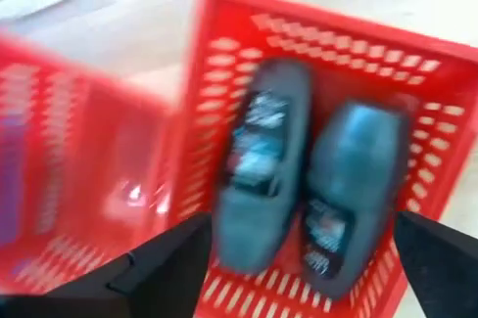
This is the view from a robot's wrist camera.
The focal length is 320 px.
1. Operator question: how far should I jog the arm left/right and up/down to center on the basket located at x=372, y=60 in cm? Digits only. Use signs: + is right and down.
[3.1, -5.4]
2. Tell me the distance from the camera to the basket located at x=372, y=60. (in cm) Digits only.
14.4
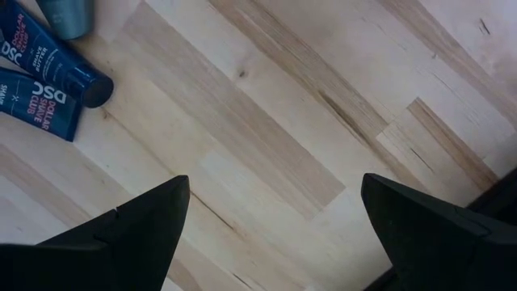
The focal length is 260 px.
3. Operator question: how far should I jog the arm left/right and up/down to center on the dark blue-black tube located at x=33, y=102 in cm? Digits only. Count right and down as positive.
[-18.7, -1.6]
4. Tell me the distance from the camera to the dark blue-black tube located at x=33, y=102. (in cm) Digits only.
20.5
